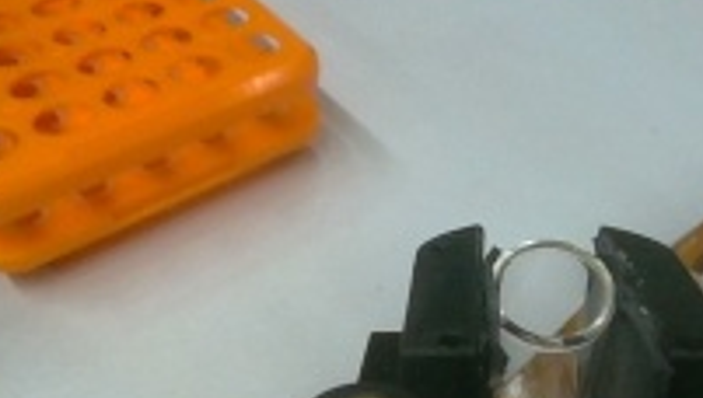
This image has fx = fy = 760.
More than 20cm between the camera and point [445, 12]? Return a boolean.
True
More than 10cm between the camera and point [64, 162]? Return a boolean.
True
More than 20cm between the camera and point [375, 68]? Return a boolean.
True
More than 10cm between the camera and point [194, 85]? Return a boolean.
True
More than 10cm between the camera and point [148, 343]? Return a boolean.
True
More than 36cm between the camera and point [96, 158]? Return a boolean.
False
